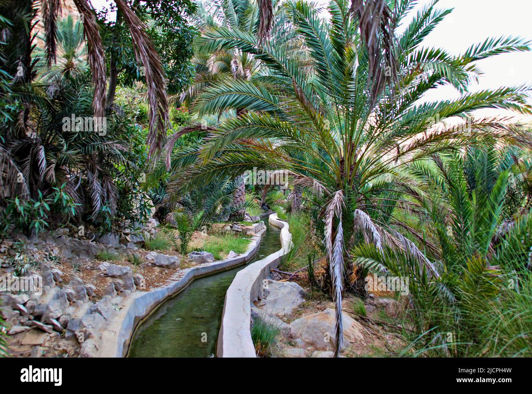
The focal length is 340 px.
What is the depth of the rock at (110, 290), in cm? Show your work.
Opposite edges: (112, 282), (112, 296)
Physical size ≈ 23.9 cm
Apparent size = 296 - 282 = 14 px
Distance from the camera = focal length × physical size / apparent size = 340 × 23.9 / 14 = 580.4 cm
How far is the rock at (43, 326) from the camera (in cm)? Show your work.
Opposite edges: (31, 323), (53, 330)
Physical size ≈ 27.5 cm
Apparent size = √((53 - 31)² + (330 - 323)²) = 23 px
Distance from the camera = focal length × physical size / apparent size = 340 × 27.5 / 23 = 406.5 cm
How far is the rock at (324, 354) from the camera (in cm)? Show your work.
Opposite edges: (311, 353), (334, 354)
Physical size ≈ 26.7 cm
Apparent size = √((334 - 311)² + (354 - 353)²) = 23 px
Distance from the camera = focal length × physical size / apparent size = 340 × 26.7 / 23 = 394.7 cm
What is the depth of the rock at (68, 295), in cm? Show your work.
Opposite edges: (56, 293), (76, 298)
Physical size ≈ 28.7 cm
Apparent size = √((76 - 56)² + (298 - 293)²) = 21 px
Distance from the camera = focal length × physical size / apparent size = 340 × 28.7 / 21 = 464.7 cm
